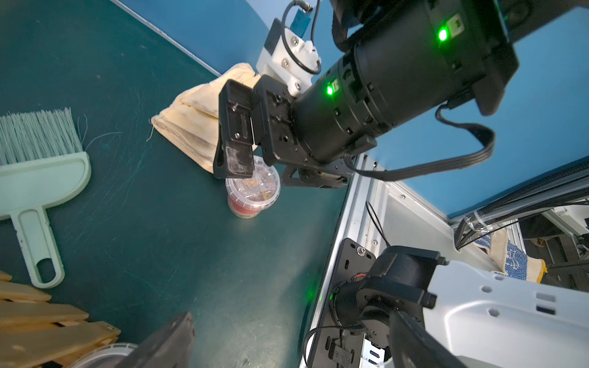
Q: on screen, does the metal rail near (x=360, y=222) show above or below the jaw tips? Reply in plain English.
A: The metal rail near (x=360, y=222) appears above the jaw tips in the image.
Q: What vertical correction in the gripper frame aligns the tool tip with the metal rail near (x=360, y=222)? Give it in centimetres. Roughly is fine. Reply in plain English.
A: The up/down move of the end effector in its own frame that lines it up with the metal rail near (x=360, y=222) is 12 centimetres down.
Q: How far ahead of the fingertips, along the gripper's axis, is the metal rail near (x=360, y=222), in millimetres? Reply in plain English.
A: Along where the gripper points, the separation between its tips and the metal rail near (x=360, y=222) is 257 millimetres.
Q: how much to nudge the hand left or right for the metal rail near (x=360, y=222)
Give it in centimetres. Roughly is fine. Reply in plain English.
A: Seen from the wrist camera, the metal rail near (x=360, y=222) is offset from the fingertips by 13 centimetres to the right.
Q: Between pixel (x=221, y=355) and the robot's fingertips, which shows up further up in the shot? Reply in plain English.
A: In the shot, the robot's fingertips appear further up.
